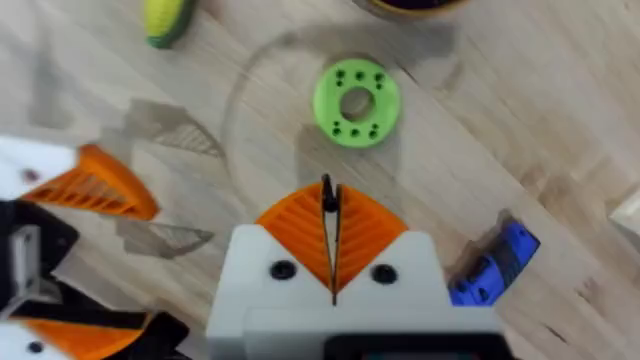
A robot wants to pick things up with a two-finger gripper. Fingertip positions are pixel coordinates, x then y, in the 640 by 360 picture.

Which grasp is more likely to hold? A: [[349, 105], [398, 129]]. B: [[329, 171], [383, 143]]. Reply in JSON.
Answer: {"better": "A", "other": "slips"}

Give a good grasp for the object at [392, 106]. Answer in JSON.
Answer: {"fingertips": [[323, 139], [402, 106]]}

